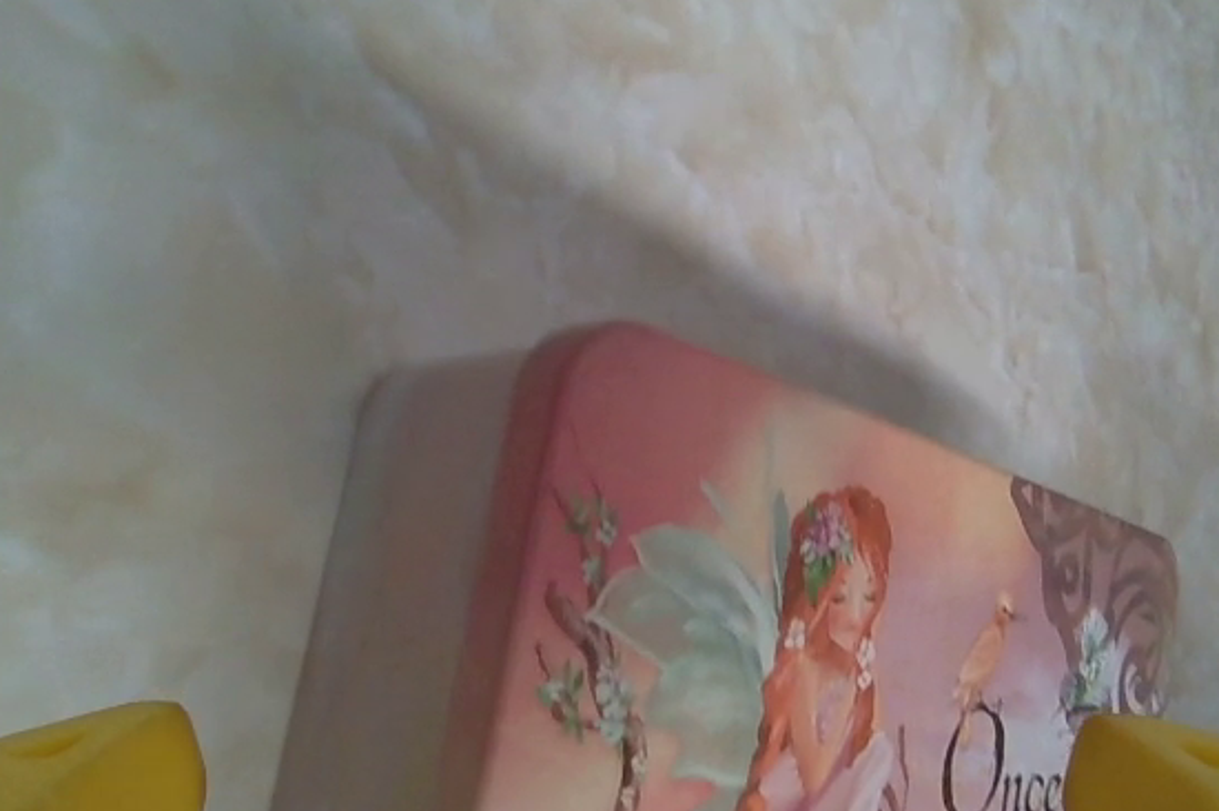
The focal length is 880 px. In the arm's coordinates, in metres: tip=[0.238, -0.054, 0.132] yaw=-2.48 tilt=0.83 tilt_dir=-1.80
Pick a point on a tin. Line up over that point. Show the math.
Tin: at (818, 630)
Where the gripper would land: (268, 604)
Gap right in the image: about 0.075 m
Gap up in the image: about -0.001 m
Image right, in the arm's axes = (cos(yaw), sin(yaw)) = (cos(-2.48), sin(-2.48)) = (-0.789, -0.614)
Image up, in the arm's axes = (-sin(yaw), cos(yaw)) = (0.614, -0.789)
Move = gap right * image right + gap up * image up = 0.075 * (-0.789, -0.614) + (-0.001) * (0.614, -0.789) = (-0.060, -0.045) m
Goal = tip + move = (0.238, -0.054) + (-0.060, -0.045) = (0.178, -0.099) m
Length of the move = sqrt((-0.060)^2 + (-0.045)^2) = 0.075 m
Lined up before moving (within 0.02 m)? 0.075 >= 0.02, so no
